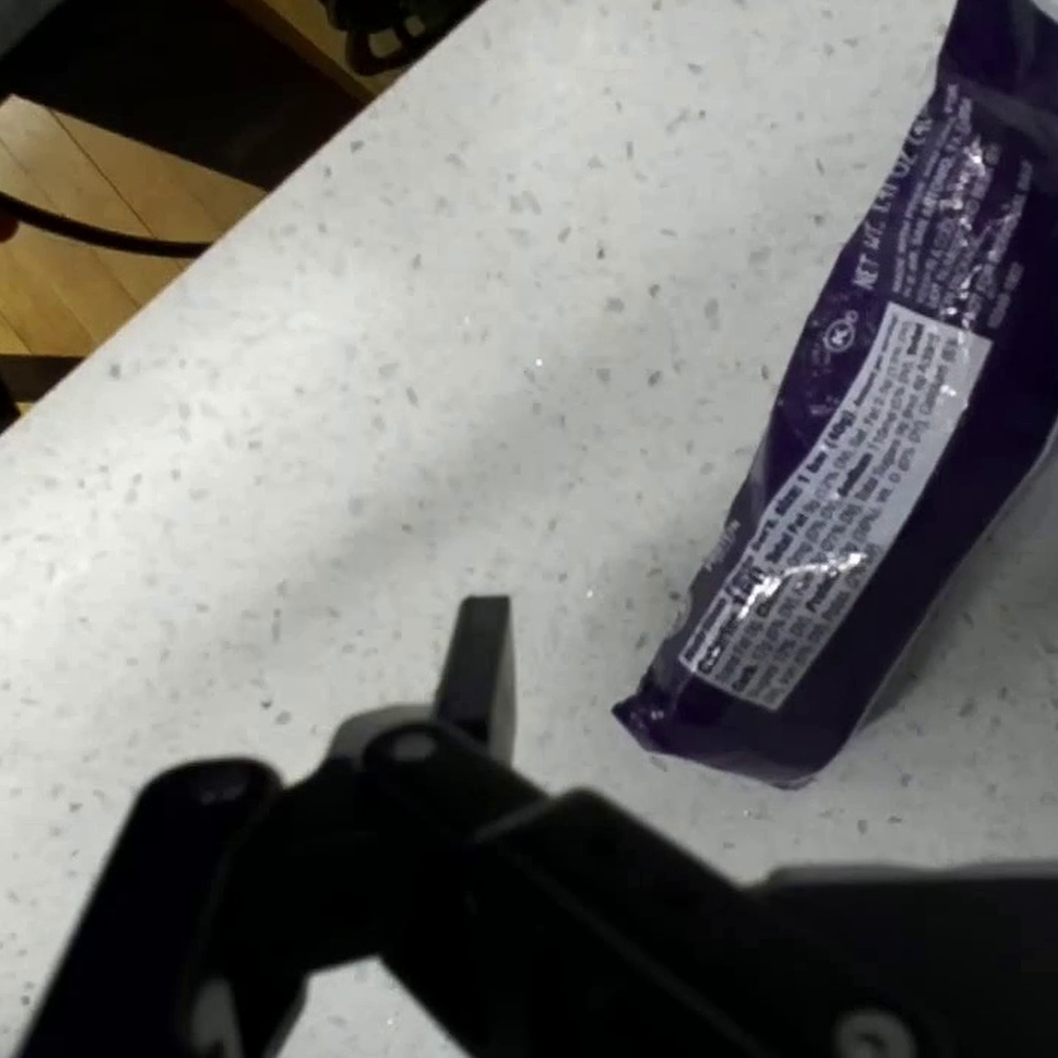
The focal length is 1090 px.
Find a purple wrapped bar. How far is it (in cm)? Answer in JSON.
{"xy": [883, 418], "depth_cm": 17.8}
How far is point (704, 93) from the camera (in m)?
0.197
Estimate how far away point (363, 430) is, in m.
0.210
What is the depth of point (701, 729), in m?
0.186
